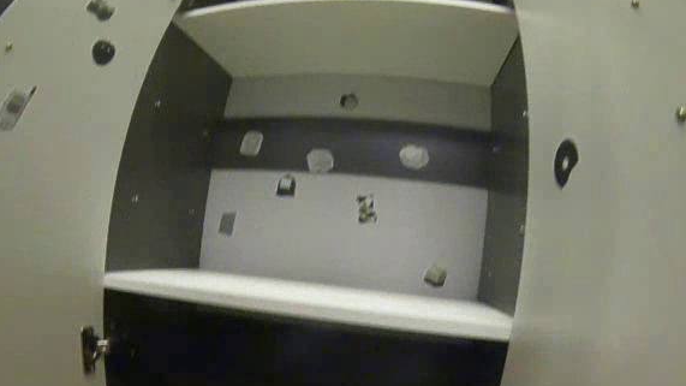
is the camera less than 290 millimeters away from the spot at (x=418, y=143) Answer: Nope.
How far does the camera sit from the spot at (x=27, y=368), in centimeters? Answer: 23.6 centimeters.
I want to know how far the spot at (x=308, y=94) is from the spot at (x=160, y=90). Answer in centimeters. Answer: 28.8 centimeters.
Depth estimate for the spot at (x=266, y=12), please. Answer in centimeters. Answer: 51.1 centimeters.
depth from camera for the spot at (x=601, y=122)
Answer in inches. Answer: 8.2 inches.
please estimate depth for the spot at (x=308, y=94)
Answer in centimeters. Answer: 70.8 centimeters.
